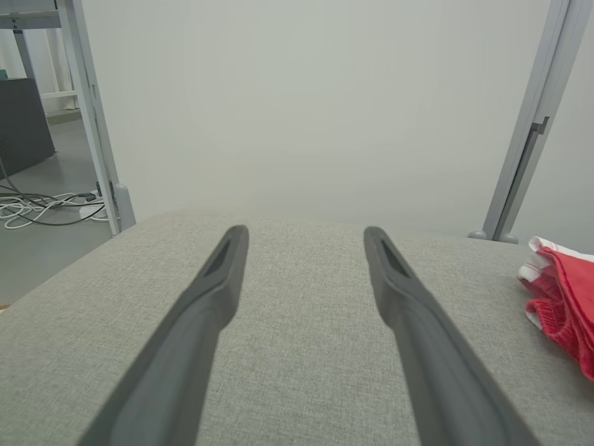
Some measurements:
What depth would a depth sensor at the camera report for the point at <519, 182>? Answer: Around 62.6 cm.
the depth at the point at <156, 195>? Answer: I'd say 91.2 cm.
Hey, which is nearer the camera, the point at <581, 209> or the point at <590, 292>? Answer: Should be the point at <590, 292>.
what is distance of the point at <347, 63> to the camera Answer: Maybe 60.5 cm.
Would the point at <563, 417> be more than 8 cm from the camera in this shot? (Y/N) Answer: Y.
